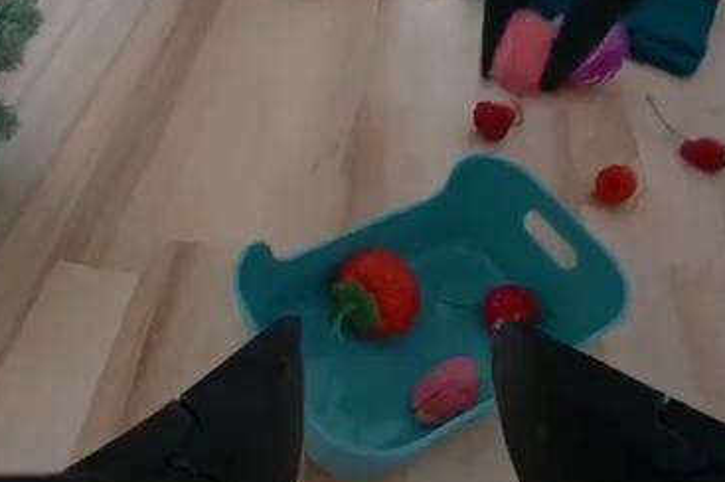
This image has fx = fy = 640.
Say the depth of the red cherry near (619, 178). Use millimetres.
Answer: Roughly 375 millimetres from the viewpoint.
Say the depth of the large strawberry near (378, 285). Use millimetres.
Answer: Roughly 284 millimetres from the viewpoint.
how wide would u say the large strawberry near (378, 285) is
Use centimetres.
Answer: Maybe 3.9 centimetres.
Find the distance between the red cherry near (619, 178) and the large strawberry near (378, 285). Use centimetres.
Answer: Approximately 18.3 centimetres.
